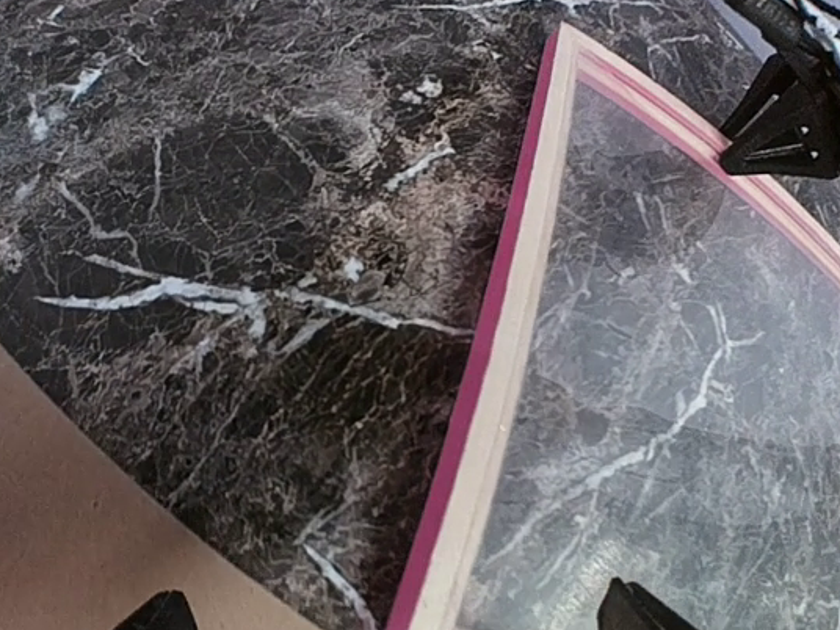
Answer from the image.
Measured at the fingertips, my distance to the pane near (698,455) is 20.0 cm.
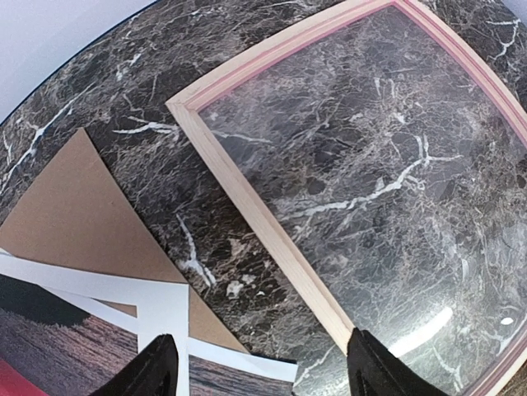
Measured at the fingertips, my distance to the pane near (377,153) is 20.8 cm.
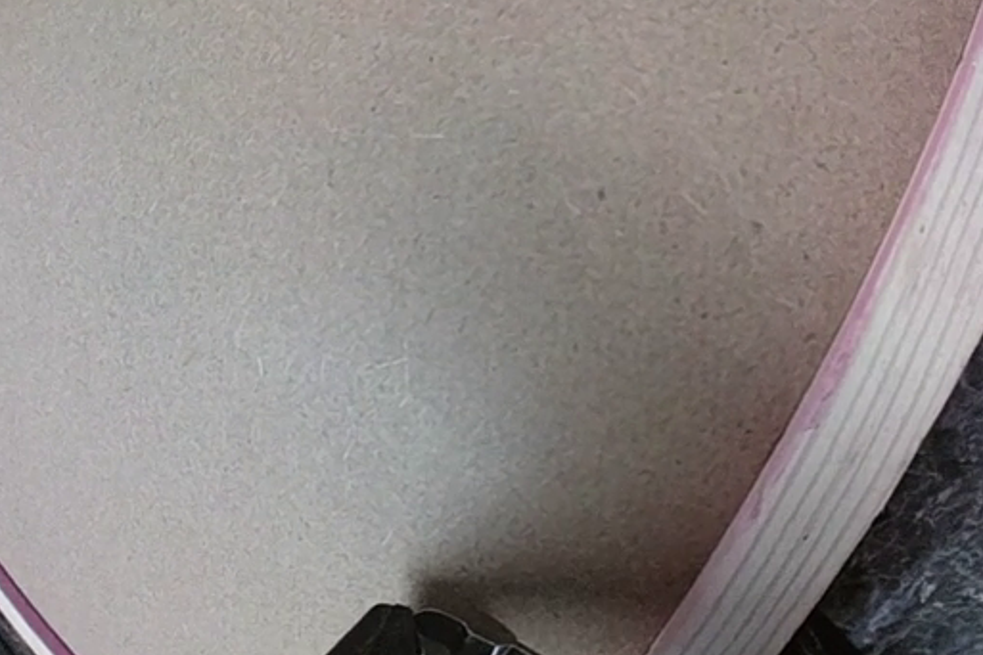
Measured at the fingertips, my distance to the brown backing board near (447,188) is 7.1 cm.
